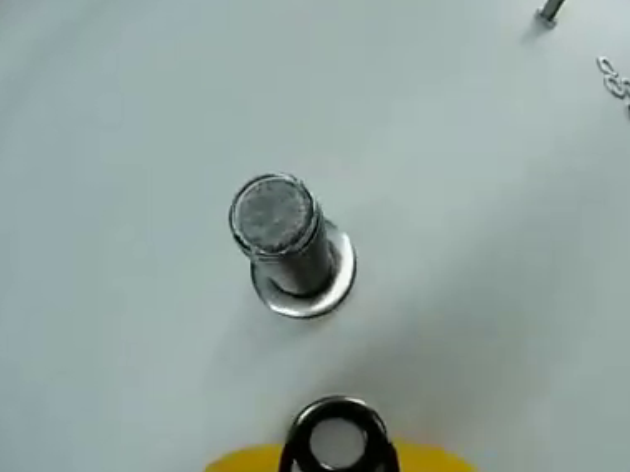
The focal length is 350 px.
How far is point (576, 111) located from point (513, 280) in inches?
4.66

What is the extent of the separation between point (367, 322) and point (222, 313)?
0.058 m

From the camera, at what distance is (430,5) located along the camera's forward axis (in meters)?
0.183

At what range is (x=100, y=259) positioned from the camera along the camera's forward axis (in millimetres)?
151

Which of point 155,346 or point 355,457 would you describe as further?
point 155,346

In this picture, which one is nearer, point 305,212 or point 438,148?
point 305,212

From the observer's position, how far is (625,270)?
12.6 cm

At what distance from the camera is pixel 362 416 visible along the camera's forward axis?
11.7cm

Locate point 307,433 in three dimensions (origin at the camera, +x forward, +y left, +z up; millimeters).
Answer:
(116, 3, -73)

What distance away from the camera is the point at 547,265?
13.1cm

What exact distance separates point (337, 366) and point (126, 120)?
0.569 feet

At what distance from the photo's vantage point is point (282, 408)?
0.125 metres

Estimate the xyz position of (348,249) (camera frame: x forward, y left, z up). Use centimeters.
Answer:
(13.8, -1.3, -0.5)

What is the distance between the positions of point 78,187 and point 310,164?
132 mm

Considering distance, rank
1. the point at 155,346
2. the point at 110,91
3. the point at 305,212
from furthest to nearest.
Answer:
the point at 110,91
the point at 155,346
the point at 305,212

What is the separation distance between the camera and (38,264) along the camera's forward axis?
155 millimetres

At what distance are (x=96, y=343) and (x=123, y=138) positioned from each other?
110 mm

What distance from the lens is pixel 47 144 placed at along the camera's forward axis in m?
0.180

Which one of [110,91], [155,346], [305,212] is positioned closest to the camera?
[305,212]

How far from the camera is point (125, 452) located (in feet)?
0.403

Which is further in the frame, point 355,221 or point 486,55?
point 486,55

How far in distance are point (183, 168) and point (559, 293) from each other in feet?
0.602

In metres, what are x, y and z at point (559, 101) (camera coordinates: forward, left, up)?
(0.156, -0.137, 0.084)
